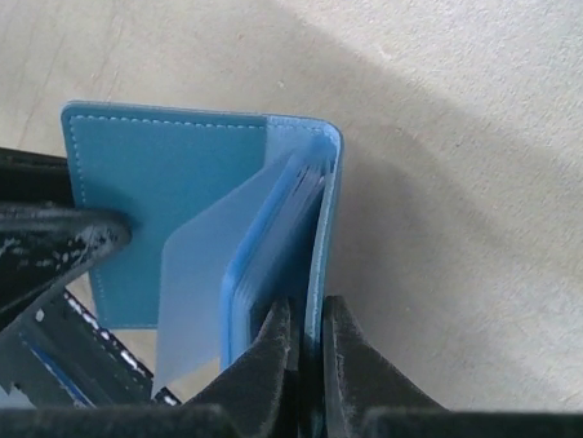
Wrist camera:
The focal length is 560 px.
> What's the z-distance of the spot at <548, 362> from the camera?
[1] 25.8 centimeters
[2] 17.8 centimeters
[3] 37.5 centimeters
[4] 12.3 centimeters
[2] 17.8 centimeters
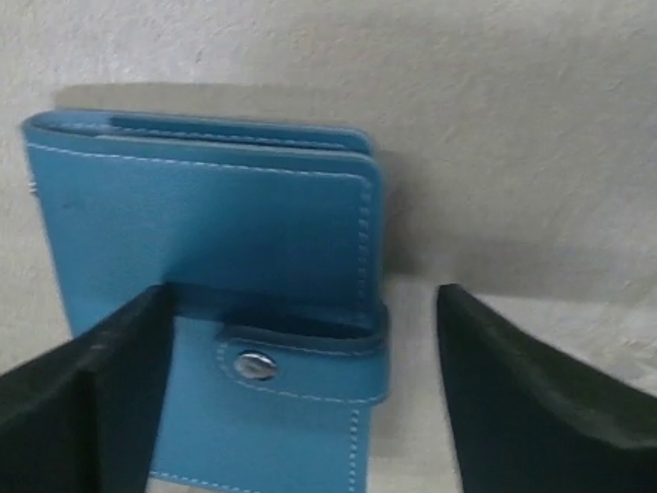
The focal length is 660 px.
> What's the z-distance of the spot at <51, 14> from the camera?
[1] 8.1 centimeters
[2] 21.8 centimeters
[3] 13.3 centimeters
[3] 13.3 centimeters
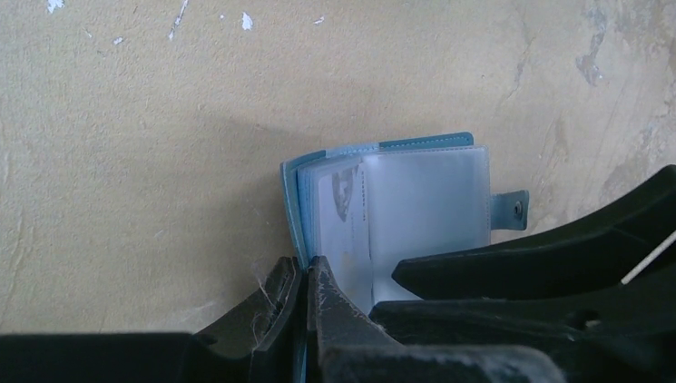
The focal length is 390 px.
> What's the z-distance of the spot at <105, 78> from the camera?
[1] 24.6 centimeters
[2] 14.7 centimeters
[2] 14.7 centimeters
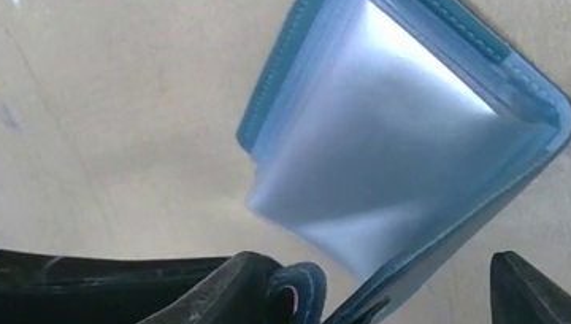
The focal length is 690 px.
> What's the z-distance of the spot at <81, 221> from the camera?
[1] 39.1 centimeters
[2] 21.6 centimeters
[1] 39.1 centimeters
